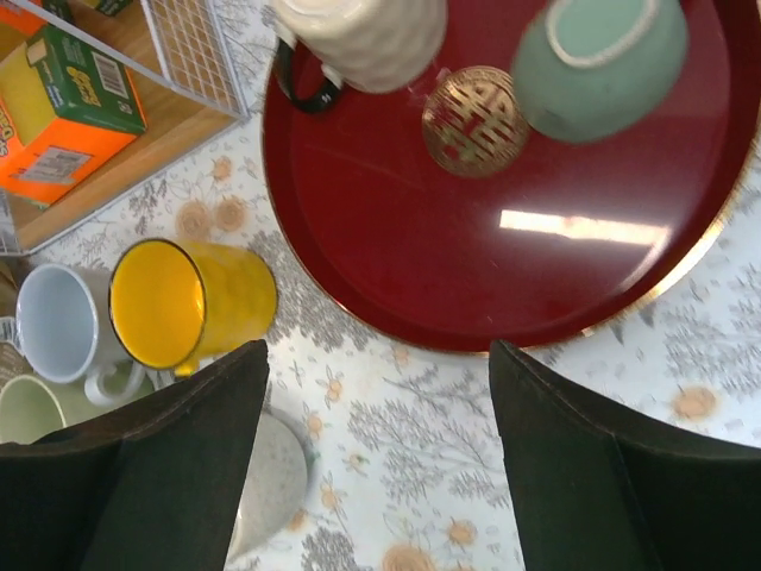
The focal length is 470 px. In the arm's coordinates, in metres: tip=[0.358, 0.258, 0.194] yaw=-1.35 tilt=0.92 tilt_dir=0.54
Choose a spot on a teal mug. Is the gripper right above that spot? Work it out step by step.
Teal mug: pixel (598, 62)
Going straight down, the gripper lands at: (478, 317)
Offset right in the picture ~ 0.069 m
Offset up in the picture ~ 0.128 m
Picture right, in the arm's axes = (cos(yaw), sin(yaw)) = (cos(-1.35), sin(-1.35)) = (0.219, -0.976)
Picture up, in the arm's axes = (-sin(yaw), cos(yaw)) = (0.976, 0.219)
Move = offset right * picture right + offset up * picture up = 0.069 * (0.219, -0.976) + 0.128 * (0.976, 0.219) = (0.140, -0.039) m
Goal = tip + move = (0.358, 0.258) + (0.140, -0.039) = (0.498, 0.219) m
Length of the move = sqrt(0.140**2 + (-0.039)**2) = 0.145 m
Lined up (within 0.02 m)? 0.145 >= 0.02, so no
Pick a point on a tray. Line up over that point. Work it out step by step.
Tray: pixel (527, 255)
Going straight down, the gripper lands at: (478, 317)
Offset right in the picture ~ 0.031 m
Offset up in the picture ~ 0.040 m
Picture right, in the arm's axes = (cos(yaw), sin(yaw)) = (cos(-1.35), sin(-1.35)) = (0.219, -0.976)
Picture up, in the arm's axes = (-sin(yaw), cos(yaw)) = (0.976, 0.219)
Move = offset right * picture right + offset up * picture up = 0.031 * (0.219, -0.976) + 0.040 * (0.976, 0.219) = (0.046, -0.021) m
Goal = tip + move = (0.358, 0.258) + (0.046, -0.021) = (0.404, 0.237) m
Length of the move = sqrt(0.046**2 + (-0.021)**2) = 0.051 m
Lined up before the move (within 0.02 m)? 0.051 >= 0.02, so no
